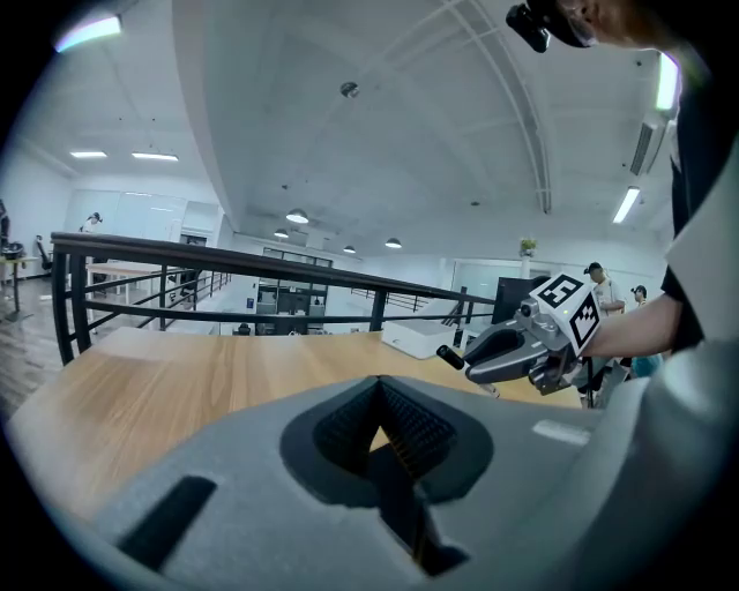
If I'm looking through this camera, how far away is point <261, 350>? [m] About 0.4 meters
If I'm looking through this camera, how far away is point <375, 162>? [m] About 3.2 meters
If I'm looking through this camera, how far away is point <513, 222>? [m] About 3.8 meters
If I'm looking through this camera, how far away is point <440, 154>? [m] About 2.7 meters
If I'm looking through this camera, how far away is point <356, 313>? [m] About 8.1 meters
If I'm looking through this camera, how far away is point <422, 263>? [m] About 5.9 meters
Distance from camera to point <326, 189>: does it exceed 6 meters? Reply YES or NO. NO
